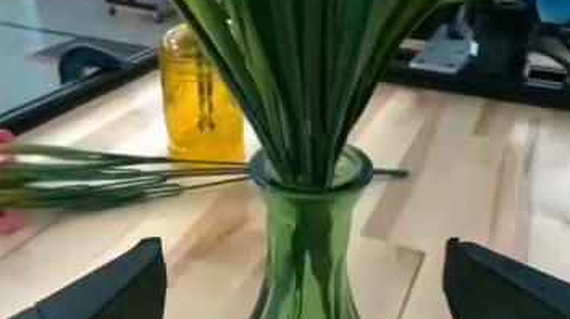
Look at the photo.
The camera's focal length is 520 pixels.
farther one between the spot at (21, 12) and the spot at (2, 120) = spot at (21, 12)
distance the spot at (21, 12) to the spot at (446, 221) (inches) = 191
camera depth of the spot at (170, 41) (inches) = 15
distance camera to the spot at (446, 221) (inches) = 14
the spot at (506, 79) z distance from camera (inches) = 21
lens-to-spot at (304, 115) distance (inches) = 5
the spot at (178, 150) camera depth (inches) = 16
